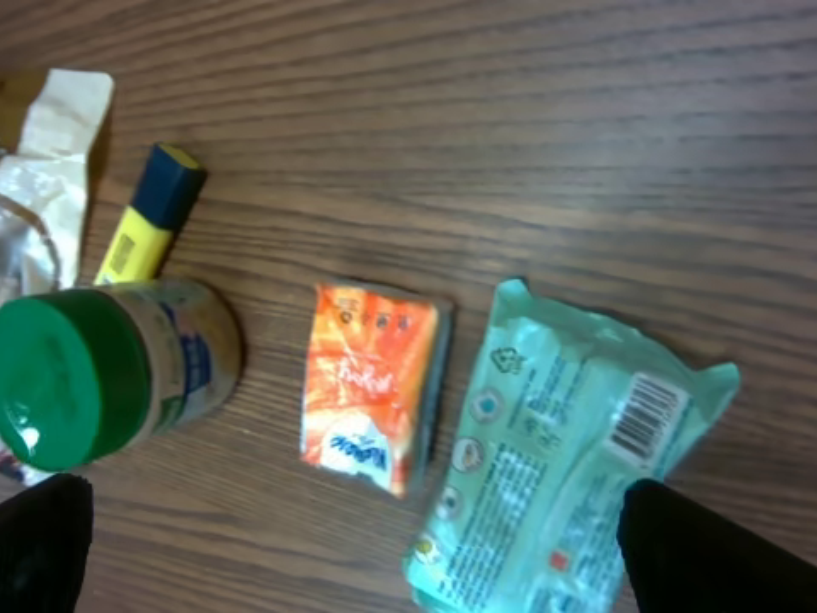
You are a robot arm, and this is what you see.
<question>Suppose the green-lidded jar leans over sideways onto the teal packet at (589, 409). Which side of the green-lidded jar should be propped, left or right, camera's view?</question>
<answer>Right</answer>
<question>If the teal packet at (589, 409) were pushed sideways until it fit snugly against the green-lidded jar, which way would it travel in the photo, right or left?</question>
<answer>Left</answer>
